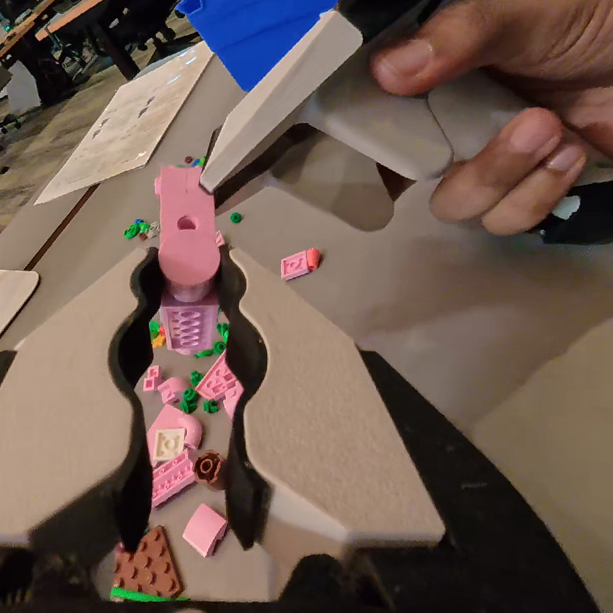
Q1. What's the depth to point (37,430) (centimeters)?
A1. About 7 cm

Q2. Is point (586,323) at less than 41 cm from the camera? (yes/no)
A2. Yes

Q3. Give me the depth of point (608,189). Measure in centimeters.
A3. About 21 cm

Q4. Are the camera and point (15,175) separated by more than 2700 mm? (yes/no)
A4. Yes

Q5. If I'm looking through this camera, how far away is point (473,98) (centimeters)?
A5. About 19 cm

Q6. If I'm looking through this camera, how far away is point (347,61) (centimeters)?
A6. About 16 cm

